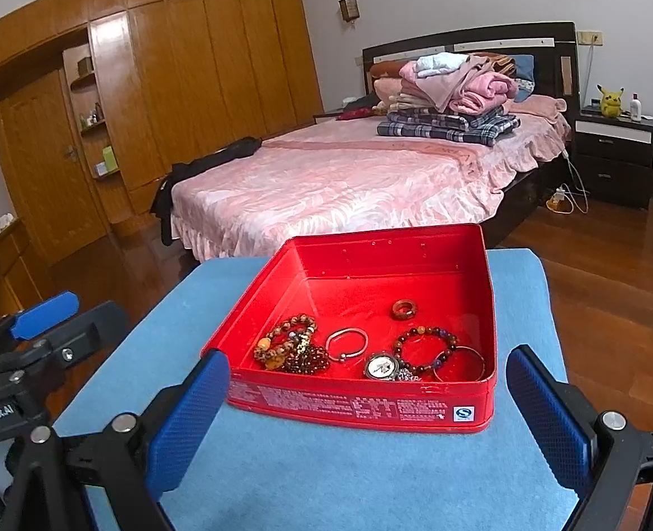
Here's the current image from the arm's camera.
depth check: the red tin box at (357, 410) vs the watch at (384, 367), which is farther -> watch
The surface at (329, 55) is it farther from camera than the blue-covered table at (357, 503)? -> Yep.
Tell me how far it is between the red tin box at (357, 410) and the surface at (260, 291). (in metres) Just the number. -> 0.19
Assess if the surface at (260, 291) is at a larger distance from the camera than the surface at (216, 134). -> Nope.
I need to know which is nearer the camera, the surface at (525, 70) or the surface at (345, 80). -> surface at (525, 70)
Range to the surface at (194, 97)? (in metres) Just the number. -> 2.82
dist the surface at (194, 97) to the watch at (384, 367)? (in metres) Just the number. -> 3.29
